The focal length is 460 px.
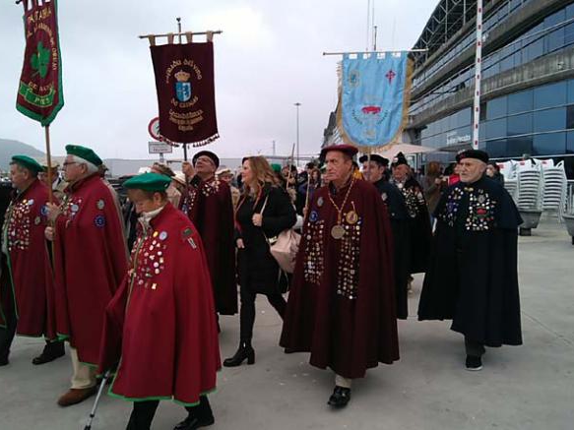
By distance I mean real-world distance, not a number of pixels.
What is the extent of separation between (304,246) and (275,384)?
1192mm

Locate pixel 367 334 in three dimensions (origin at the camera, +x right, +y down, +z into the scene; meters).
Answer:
(0.59, 0.88, 3.42)

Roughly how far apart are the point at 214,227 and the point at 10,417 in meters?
2.37

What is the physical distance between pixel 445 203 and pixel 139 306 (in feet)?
10.2

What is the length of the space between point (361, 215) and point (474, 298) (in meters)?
1.43

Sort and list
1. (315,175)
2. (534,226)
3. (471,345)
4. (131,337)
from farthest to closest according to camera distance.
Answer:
1. (534,226)
2. (315,175)
3. (471,345)
4. (131,337)

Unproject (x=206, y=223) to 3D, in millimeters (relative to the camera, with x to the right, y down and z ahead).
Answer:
(-843, 92, 4747)

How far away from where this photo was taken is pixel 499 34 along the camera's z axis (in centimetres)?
2290

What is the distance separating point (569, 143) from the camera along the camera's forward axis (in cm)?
1796

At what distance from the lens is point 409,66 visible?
5.87 metres

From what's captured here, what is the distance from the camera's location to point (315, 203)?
3.79m

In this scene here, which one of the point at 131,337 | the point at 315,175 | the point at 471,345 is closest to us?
the point at 131,337

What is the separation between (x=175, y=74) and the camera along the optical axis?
5444 millimetres

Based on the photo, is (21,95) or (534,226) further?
(534,226)

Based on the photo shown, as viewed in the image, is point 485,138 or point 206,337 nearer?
point 206,337

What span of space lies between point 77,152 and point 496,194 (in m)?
3.57

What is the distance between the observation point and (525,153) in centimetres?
2070

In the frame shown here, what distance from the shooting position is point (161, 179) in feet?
8.71

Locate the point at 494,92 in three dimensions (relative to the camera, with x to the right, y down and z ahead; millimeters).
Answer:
(9977, -5923, 22552)

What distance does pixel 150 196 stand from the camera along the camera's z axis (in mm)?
2680

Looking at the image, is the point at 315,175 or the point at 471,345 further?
the point at 315,175

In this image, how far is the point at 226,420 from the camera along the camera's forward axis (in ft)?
10.7

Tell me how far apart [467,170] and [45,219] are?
12.6 ft
